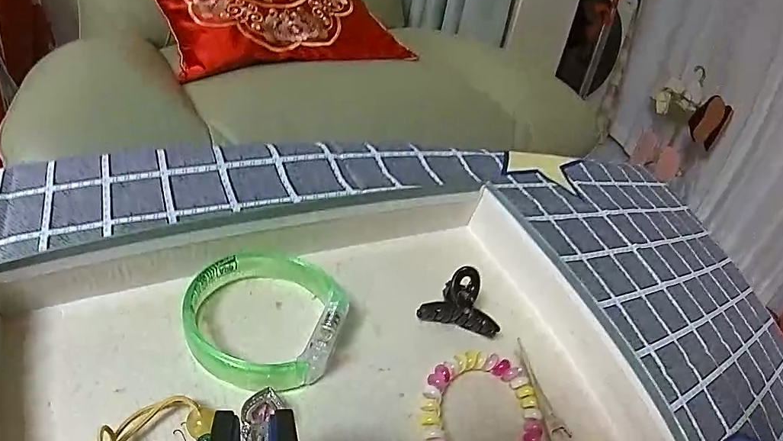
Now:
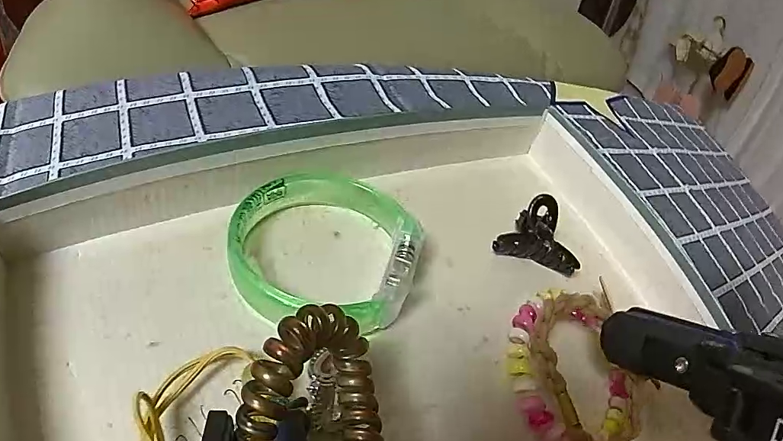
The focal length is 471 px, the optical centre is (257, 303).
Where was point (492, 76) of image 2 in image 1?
[446, 150]
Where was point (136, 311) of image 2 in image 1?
[106, 363]
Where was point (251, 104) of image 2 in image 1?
[218, 182]
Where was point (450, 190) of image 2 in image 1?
[386, 263]
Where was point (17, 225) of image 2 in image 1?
[11, 286]
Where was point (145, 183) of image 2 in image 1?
[119, 257]
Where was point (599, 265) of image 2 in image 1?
[524, 327]
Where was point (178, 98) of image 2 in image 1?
[154, 175]
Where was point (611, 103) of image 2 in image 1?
[565, 169]
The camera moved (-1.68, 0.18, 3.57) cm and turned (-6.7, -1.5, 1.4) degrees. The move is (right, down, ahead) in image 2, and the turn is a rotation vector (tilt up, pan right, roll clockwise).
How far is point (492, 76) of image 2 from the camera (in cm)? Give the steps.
Match in image 1: (446, 150)
Lens distortion: too large to triangulate
Estimated depth ~ 29.7 cm
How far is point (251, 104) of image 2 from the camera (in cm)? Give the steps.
Match in image 1: (218, 182)
Lens distortion: too large to triangulate
Estimated depth ~ 25.5 cm
